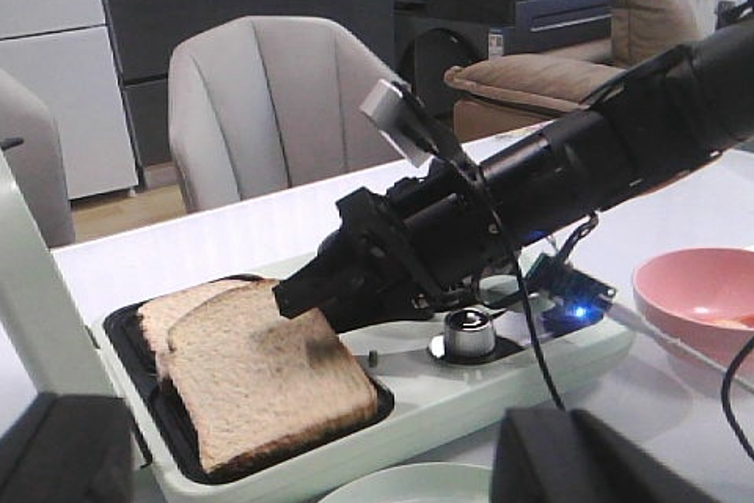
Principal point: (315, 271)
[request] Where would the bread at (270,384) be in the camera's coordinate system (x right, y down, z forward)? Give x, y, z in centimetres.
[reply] (-2.7, 6.8, 46.5)
